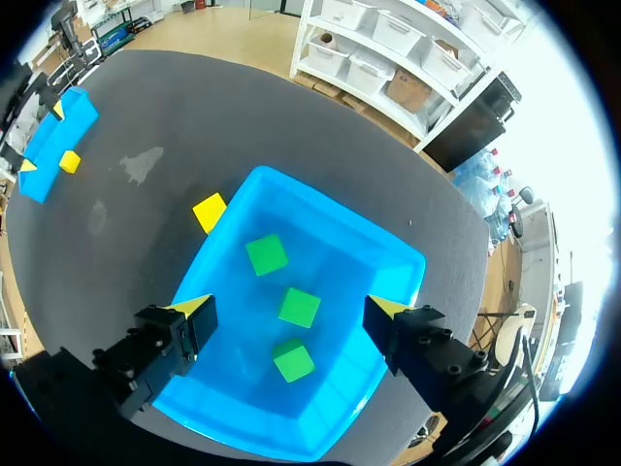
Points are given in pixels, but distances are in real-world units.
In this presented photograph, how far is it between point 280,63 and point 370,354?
189.6 centimetres

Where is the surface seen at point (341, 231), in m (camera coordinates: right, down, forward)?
(0.036, 0.004, 0.171)

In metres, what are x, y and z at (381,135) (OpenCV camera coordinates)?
(0.130, -0.143, 0.279)

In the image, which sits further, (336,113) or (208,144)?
(336,113)

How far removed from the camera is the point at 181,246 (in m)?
0.193

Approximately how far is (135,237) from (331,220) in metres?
0.219

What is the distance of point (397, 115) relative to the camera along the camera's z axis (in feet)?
3.650

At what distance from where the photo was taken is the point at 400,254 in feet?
0.517

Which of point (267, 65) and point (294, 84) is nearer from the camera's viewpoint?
point (294, 84)

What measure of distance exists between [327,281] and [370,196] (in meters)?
0.118

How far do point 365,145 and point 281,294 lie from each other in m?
0.227

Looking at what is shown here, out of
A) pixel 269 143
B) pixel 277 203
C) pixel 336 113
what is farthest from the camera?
pixel 336 113

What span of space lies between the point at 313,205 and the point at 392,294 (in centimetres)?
10.8

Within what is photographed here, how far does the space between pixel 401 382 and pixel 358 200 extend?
0.818 ft

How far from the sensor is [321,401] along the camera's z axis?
150 millimetres

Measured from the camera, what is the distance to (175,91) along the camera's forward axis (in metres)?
0.249

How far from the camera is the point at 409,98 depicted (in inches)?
41.54

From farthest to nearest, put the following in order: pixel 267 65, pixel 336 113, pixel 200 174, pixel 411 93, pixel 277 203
pixel 267 65, pixel 411 93, pixel 336 113, pixel 200 174, pixel 277 203

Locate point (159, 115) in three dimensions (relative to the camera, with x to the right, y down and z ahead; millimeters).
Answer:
(-219, -176, 232)

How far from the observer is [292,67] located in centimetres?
116.3

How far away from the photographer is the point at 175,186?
20.9 cm

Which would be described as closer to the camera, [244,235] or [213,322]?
[213,322]

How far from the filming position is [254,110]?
254 mm
